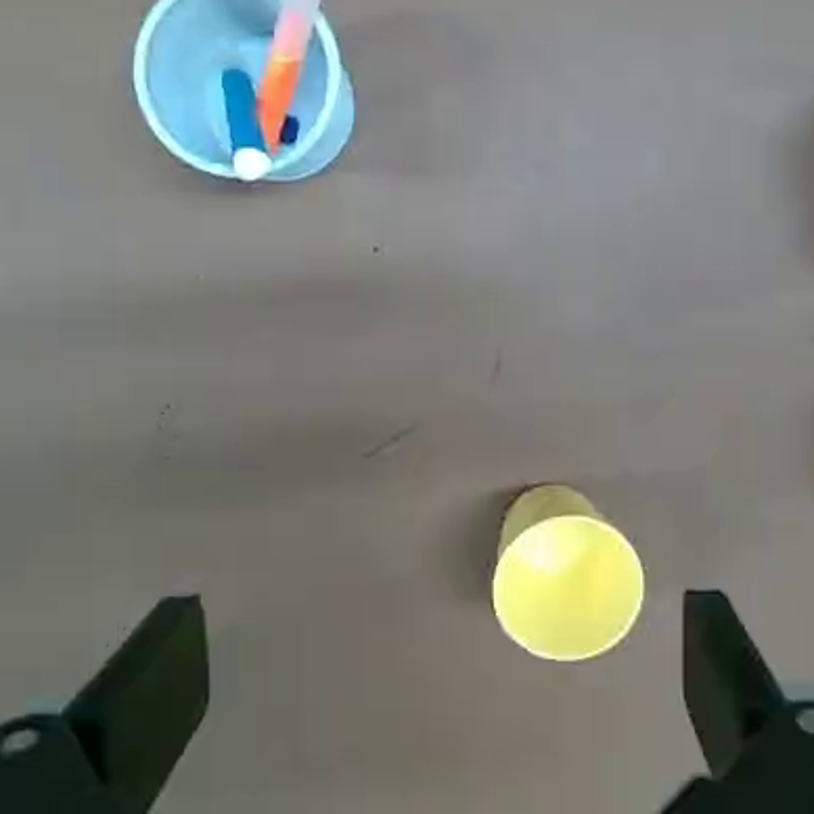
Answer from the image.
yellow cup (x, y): 570,586
